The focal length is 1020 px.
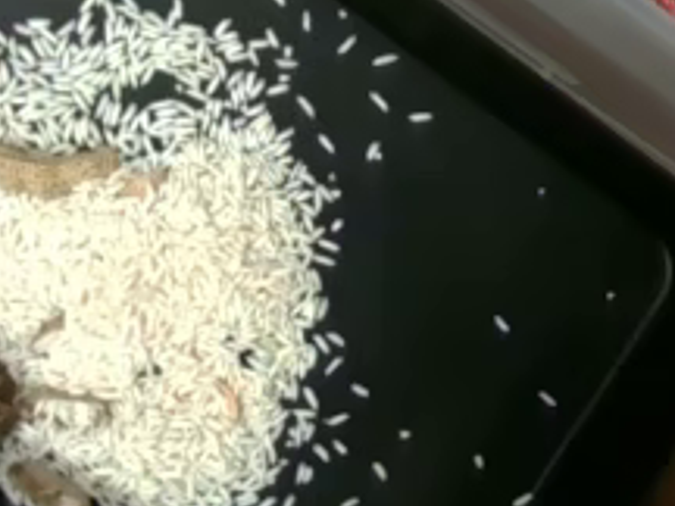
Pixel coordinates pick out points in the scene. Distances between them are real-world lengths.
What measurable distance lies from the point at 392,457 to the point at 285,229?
7.6 centimetres

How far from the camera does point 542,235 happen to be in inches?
12.13

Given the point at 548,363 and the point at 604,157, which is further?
the point at 548,363

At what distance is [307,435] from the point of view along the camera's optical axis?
0.309 meters

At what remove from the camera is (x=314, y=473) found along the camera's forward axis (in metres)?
0.311

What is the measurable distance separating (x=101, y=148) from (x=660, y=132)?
0.542ft

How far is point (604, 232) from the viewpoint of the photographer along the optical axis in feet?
1.017

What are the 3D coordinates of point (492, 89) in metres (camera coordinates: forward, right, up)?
(0.289, 0.045, 0.048)

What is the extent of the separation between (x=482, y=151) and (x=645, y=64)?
0.056 metres

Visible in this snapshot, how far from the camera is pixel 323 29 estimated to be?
0.292 m

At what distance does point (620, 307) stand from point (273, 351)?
10.8cm

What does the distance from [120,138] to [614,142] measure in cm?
13.6

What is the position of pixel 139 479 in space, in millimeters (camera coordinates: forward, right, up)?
(305, -54, -63)

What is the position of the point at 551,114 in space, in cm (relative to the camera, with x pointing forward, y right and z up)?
(28.3, 6.1, 4.0)

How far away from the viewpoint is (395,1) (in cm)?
27.8

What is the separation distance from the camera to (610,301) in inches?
12.35

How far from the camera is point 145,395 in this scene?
30.2 cm

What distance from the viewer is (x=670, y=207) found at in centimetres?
28.8

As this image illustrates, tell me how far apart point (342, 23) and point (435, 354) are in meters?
0.102

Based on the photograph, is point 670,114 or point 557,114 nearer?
point 557,114
